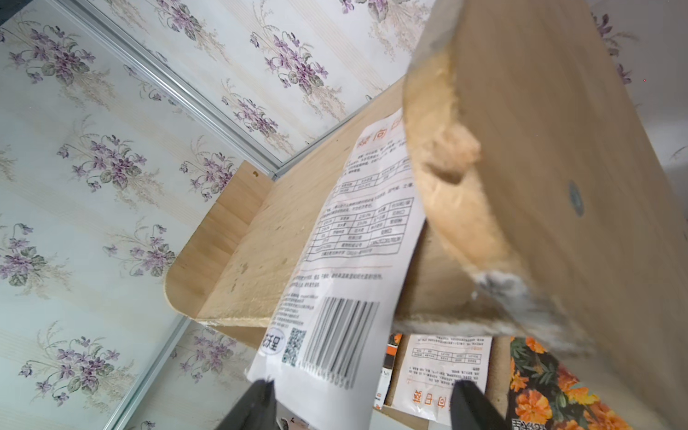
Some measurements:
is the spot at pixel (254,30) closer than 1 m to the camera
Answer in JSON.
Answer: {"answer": true}
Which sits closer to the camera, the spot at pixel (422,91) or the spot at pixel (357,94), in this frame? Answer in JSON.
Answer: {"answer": "spot at pixel (422,91)"}
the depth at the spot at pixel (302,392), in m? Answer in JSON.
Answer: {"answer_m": 0.123}
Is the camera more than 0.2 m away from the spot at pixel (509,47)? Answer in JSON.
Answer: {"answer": false}
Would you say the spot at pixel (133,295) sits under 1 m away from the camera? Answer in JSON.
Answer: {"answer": true}
